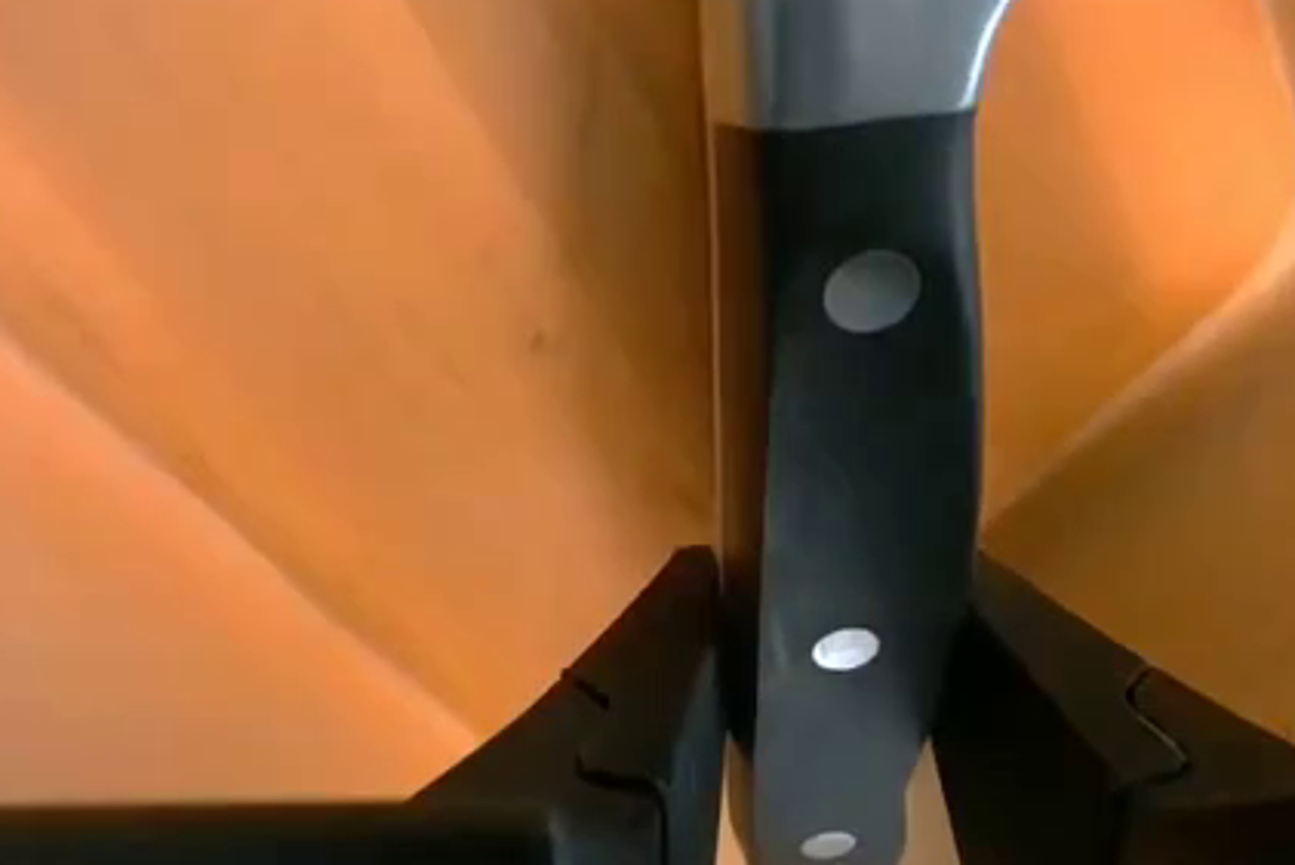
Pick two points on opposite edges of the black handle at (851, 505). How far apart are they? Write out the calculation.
Actual span ≈ 1.9 cm
Opposite edges: (723, 509), (975, 503)
Span in the image = √((975 − 723)² + (509 − 503)²) = 252 px
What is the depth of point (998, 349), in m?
0.161
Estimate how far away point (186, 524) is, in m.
0.123
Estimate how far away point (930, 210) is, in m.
0.064
